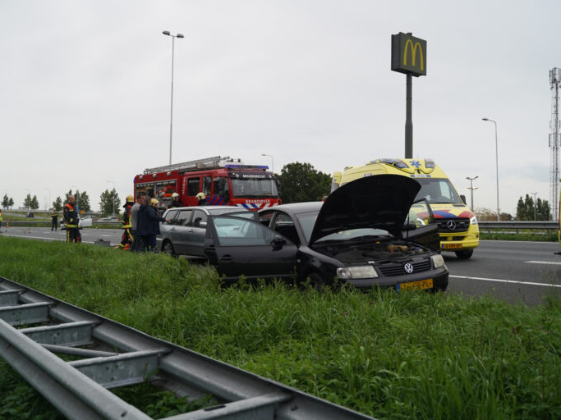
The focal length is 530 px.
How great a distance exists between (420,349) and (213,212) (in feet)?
30.3

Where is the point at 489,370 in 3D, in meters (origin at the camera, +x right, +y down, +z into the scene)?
(1.21, 0.93, 3.06)

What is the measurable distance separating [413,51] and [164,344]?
20.0m

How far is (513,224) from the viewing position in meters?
22.0

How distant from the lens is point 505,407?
2678 millimetres

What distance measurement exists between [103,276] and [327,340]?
18.9ft

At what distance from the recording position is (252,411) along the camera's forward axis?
216 centimetres

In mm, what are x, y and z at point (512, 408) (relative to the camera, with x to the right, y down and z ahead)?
(1192, 1022, 2700)

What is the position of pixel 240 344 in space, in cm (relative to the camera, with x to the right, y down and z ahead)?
(-34, 115, 447)

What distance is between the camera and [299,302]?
5.38 metres

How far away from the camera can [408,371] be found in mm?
3231

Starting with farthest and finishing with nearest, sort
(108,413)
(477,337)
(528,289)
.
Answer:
(528,289)
(477,337)
(108,413)

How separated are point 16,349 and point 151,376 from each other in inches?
34.4

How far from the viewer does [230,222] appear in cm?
701

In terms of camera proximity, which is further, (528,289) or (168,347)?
(528,289)

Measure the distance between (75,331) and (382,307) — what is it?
2.69 meters

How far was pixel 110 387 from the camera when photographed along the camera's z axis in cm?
284

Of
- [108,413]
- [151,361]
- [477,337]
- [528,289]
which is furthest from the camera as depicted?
[528,289]

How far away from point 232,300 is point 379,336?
194 cm

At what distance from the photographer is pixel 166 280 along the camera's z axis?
7386 millimetres

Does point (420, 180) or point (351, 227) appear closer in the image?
point (351, 227)

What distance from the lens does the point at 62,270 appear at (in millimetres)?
10312

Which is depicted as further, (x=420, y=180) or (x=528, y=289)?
(x=420, y=180)
